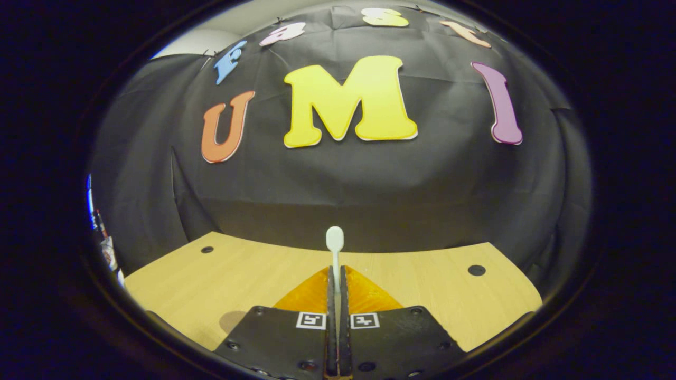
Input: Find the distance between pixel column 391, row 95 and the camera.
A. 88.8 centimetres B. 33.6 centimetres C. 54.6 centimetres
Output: B
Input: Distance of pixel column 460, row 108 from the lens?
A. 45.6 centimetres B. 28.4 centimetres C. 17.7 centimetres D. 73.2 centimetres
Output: B
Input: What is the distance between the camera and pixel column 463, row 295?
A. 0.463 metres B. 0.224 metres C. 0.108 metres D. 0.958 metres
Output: B
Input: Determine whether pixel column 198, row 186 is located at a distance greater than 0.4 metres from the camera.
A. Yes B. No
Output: A
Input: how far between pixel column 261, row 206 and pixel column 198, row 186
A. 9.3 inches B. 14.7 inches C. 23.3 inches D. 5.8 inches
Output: B
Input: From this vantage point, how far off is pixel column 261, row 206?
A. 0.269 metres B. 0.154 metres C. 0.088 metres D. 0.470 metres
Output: D
